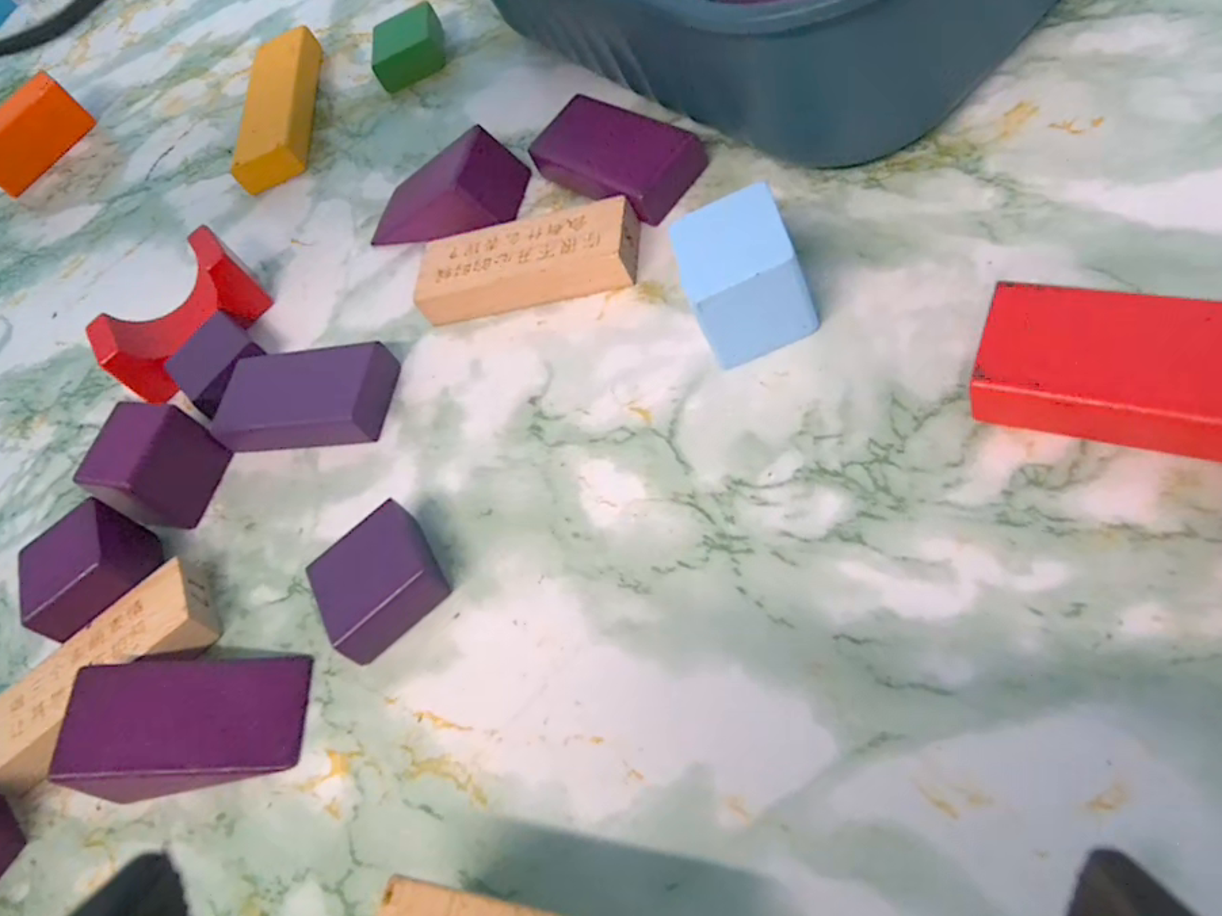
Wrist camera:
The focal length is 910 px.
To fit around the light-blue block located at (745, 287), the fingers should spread 3 centimetres.
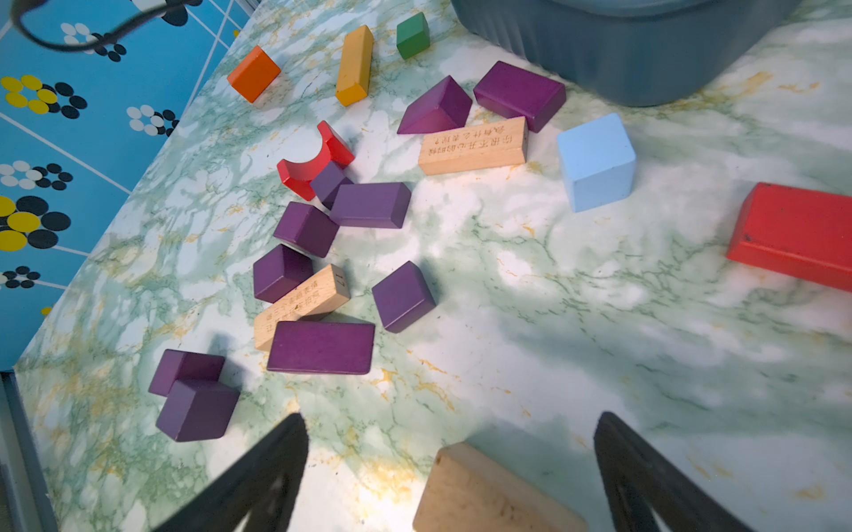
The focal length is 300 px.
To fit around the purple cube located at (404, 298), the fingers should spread 3 centimetres.
